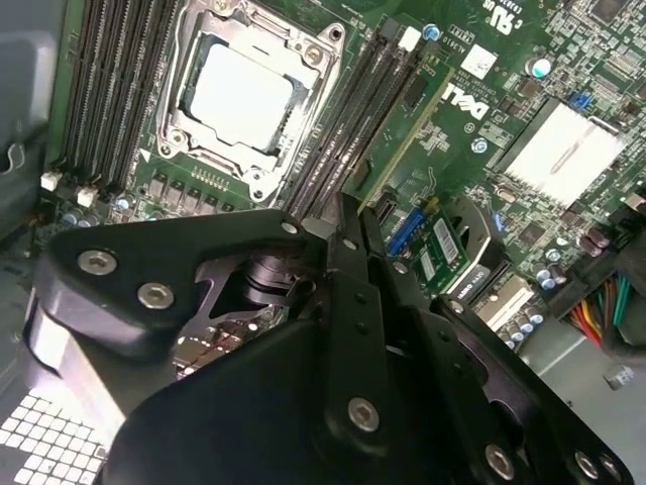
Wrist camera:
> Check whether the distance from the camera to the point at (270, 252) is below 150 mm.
Yep.
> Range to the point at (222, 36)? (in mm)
185
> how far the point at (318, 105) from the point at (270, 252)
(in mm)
119
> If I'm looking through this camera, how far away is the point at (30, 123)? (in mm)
211
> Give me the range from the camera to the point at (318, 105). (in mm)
202
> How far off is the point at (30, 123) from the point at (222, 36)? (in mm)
117
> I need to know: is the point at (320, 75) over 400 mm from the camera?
Nope.
